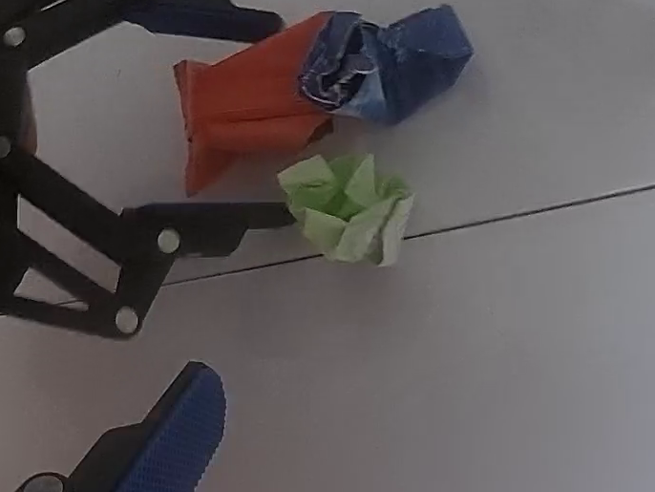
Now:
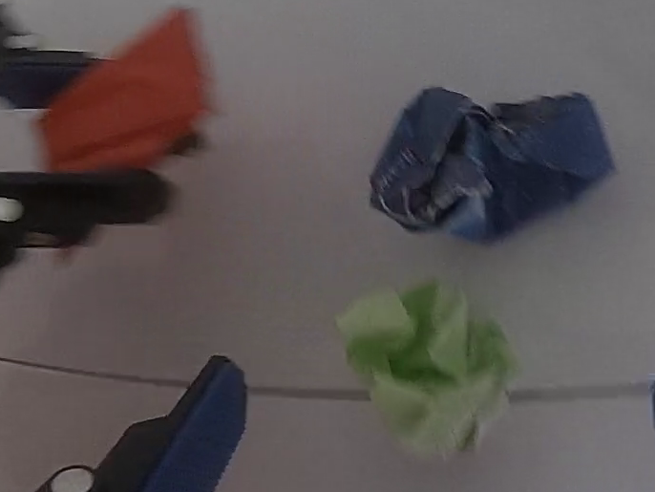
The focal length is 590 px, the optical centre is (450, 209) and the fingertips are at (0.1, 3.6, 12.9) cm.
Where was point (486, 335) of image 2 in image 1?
[388, 177]
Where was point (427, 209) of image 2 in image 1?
[334, 86]
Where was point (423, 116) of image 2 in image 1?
[331, 32]
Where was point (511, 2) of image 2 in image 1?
out of view
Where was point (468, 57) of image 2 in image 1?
[372, 2]
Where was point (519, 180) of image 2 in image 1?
[410, 78]
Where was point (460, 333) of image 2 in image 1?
[369, 174]
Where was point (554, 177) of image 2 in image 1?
[433, 66]
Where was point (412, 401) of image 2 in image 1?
[335, 226]
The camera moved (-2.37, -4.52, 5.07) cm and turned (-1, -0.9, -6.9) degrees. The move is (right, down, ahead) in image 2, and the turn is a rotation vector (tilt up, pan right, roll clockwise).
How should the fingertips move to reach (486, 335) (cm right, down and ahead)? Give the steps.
In image 1: (388, 177)
Lens distortion: small
Corrected for the turn = (388, 177) rotated by (1, 0.9, 6.9) degrees = (402, 160)
Shift in y = 160 − 335 = -175 px
Pixels from centre = 160 − 209 = -49 px
Depth = (focal length × move down − pixels from centre × move ahead) / shift = (590 × (-4.52) − (-49) × 5.07) / (-175) = (-2666.8 − (-248.43)) / (-175) = -2418.37 / (-175) = 13.8 cm
Right of the camera = (x − centre x) × depth / focal length = (486 − 450) × 13.8 / 590 = 0.8 cm
Down from the camera = (y − centre y) × depth / focal length = (335 − 209) × 13.8 / 590 = 2.9 cm
Offset = (right, down, depth) − fingertips = (0.8, 2.9, 13.8) − (0.1, 3.6, 12.9) = (0.7, -0.7, 0.9) cm
Would the fingertips close on that exact spot? maybe
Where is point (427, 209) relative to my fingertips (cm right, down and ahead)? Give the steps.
In image 1: (334, 86)
Lens distortion: small
Corrected for the turn = (334, 86) rotated by (1, 0.9, 6.9) degrees = (359, 63)
Shift in y = 63 − 209 = -146 px
Pixels from centre = 63 − 209 = -146 px
Depth = (focal length × move down − pixels from centre × move ahead) / shift = (590 × (-4.52) − (-146) × 5.07) / (-146) = (-2666.8 − (-740.22)) / (-146) = -1926.58 / (-146) = 13.2 cm
Right of the camera = (x − centre x) × depth / focal length = (427 − 450) × 13.2 / 590 = -0.5 cm
Down from the camera = (y − centre y) × depth / focal length = (209 − 209) × 13.2 / 590 = 0.0 cm
Offset = (right, down, depth) − fingertips = (-0.5, 0.0, 13.2) − (0.1, 3.6, 12.9) = (-0.6, -3.6, 0.3) cm
Would the fingertips close on that exact spot? no
